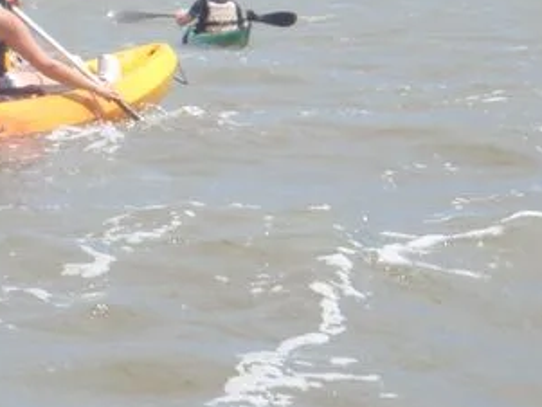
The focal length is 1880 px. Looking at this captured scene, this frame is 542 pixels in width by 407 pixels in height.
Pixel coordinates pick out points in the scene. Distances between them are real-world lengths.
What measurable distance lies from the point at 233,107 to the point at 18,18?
320 cm

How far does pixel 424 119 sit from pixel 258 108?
4.83ft

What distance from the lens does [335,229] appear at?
25.9ft

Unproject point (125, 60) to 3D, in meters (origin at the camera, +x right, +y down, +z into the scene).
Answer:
(-1.05, -1.03, 13.55)

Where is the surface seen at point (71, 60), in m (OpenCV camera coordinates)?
(-1.24, -0.89, 11.68)

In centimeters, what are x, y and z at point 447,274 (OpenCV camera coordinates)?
(66, 27, 715)

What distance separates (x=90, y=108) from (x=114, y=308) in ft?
17.5

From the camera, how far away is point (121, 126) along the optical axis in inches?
459

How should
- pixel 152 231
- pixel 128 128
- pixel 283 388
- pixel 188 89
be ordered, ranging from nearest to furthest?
pixel 283 388, pixel 152 231, pixel 128 128, pixel 188 89

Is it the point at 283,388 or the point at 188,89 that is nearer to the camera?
the point at 283,388

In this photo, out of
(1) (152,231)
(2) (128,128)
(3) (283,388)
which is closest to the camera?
(3) (283,388)

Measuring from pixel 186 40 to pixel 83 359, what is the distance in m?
15.2

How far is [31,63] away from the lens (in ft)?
36.3

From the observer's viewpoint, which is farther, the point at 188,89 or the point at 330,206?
the point at 188,89

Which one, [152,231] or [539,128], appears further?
[539,128]

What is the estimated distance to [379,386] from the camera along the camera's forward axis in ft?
18.6

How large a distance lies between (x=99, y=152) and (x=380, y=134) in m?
2.07

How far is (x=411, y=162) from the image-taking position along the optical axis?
10667mm

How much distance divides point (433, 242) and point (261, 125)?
14.1 feet

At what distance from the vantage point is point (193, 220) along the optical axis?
791 centimetres

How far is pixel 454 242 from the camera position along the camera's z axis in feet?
25.5

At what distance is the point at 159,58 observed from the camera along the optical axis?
44.6 feet

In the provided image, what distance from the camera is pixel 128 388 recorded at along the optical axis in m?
5.47
